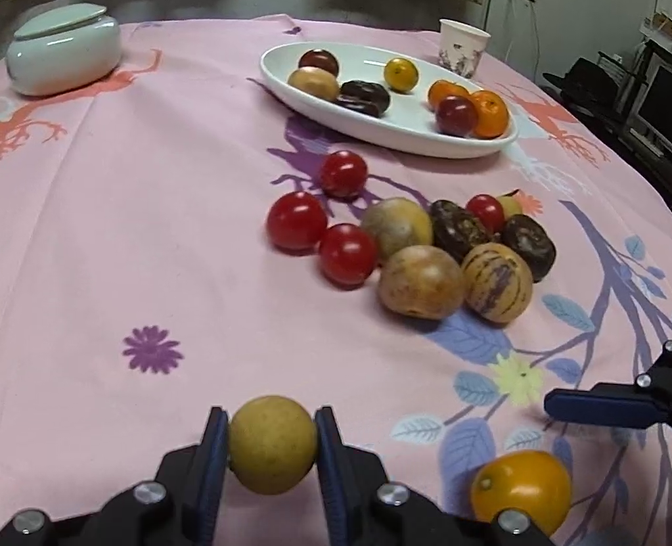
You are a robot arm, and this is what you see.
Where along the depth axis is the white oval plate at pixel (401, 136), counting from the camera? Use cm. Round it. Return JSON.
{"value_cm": 28}
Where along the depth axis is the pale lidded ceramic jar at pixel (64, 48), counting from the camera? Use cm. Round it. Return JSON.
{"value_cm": 29}
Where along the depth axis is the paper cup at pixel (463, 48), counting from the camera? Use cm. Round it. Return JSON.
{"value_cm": 47}
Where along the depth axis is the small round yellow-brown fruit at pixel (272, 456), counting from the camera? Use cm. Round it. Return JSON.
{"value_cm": 10}
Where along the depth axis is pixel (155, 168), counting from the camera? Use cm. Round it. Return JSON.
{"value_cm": 24}
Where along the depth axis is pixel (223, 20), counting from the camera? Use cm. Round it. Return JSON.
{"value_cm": 55}
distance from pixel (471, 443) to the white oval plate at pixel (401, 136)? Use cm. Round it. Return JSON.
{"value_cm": 21}
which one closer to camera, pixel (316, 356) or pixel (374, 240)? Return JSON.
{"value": "pixel (316, 356)"}
